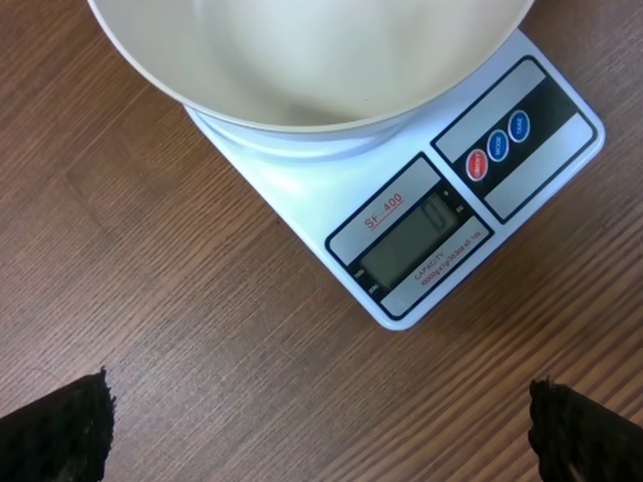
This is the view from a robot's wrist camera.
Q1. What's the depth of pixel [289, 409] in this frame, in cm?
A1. 24.4 cm.

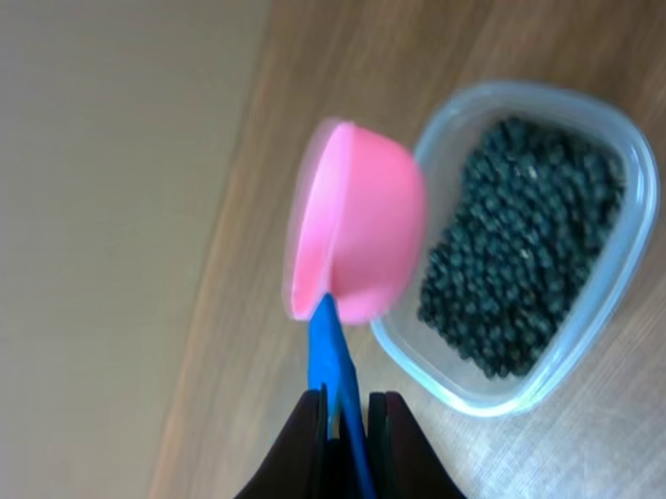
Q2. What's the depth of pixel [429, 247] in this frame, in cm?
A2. 28.2 cm.

